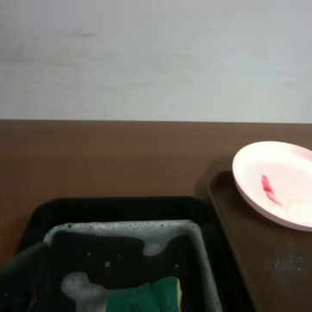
In order to align with the sponge located at (147, 293), should the arm translate left or right?
Answer: left
Along the tool's up/down axis, how far is the sponge located at (147, 293) from the gripper's pointing line, in m? Leave out the unit. Positive means down.
Answer: +0.139
